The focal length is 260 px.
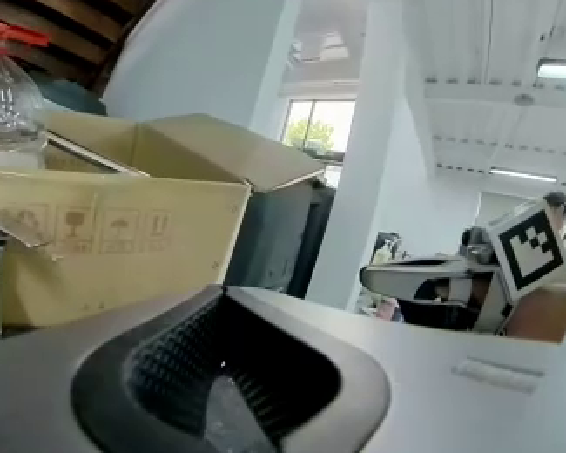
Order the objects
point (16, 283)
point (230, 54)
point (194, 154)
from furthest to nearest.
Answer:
point (230, 54), point (194, 154), point (16, 283)

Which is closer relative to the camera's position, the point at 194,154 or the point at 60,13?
the point at 194,154

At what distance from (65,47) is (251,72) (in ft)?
5.237

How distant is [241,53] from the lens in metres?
0.835

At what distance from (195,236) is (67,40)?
1981 millimetres

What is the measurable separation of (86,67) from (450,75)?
137.17 inches

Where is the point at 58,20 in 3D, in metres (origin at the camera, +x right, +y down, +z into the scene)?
(-1.473, -1.347, 0.979)

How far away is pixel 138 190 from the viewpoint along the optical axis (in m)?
0.308

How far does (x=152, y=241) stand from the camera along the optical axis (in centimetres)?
35.9

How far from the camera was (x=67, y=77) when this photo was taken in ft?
4.472

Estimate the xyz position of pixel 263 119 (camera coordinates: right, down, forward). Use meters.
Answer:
(-0.055, -0.355, 0.827)

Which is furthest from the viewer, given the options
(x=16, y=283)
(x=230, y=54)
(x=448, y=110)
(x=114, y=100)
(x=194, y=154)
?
(x=448, y=110)

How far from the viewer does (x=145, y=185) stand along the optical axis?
31.2 centimetres

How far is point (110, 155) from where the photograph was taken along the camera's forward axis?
0.677 metres

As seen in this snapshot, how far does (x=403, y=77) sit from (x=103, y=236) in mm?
1788

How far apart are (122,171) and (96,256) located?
0.245 meters

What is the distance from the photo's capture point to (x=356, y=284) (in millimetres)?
1457

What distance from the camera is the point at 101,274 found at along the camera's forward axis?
0.321 meters

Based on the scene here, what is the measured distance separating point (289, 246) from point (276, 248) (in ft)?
0.426

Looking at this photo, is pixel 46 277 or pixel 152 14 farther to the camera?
pixel 152 14

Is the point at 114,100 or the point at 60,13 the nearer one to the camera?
the point at 60,13

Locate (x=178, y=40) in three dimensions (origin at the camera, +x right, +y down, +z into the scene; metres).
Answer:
(-0.538, -1.004, 1.110)

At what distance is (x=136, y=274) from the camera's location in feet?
1.198
